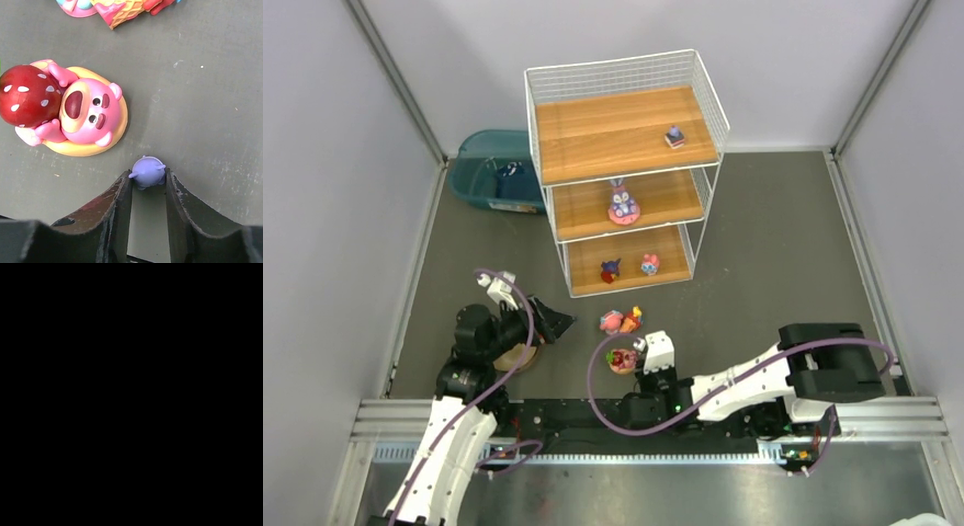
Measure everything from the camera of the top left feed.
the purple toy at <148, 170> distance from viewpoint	14 cm.
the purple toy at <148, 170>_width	2 cm.
